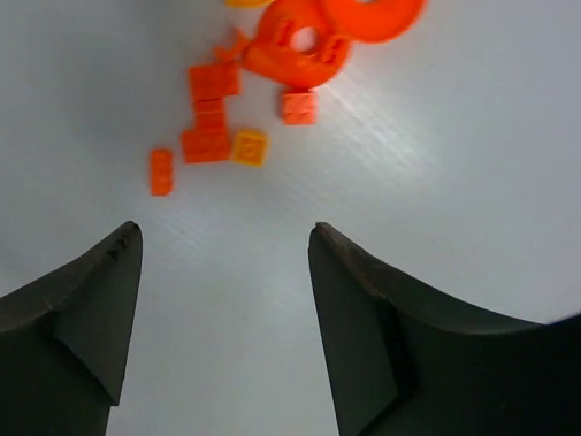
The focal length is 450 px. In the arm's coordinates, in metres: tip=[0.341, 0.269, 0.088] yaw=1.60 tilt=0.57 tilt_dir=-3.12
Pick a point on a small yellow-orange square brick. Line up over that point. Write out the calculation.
Small yellow-orange square brick: pixel (252, 143)
Where the gripper would land: (225, 162)
Gap right in the picture ~ 0.013 m
Gap up in the picture ~ 0.010 m
Picture right, in the arm's axes = (cos(yaw), sin(yaw)) = (cos(1.60), sin(1.60)) = (-0.029, 1.000)
Picture up, in the arm's axes = (-sin(yaw), cos(yaw)) = (-1.000, -0.029)
Move = gap right * picture right + gap up * picture up = 0.013 * (-0.029, 1.000) + 0.010 * (-1.000, -0.029) = (-0.010, 0.013) m
Target = tip + move = (0.341, 0.269) + (-0.010, 0.013) = (0.331, 0.282) m
Distance to move = sqrt((-0.010)**2 + 0.013**2) = 0.016 m
Lined up to begin with (within 0.02 m)? 0.016 < 0.02, so yes
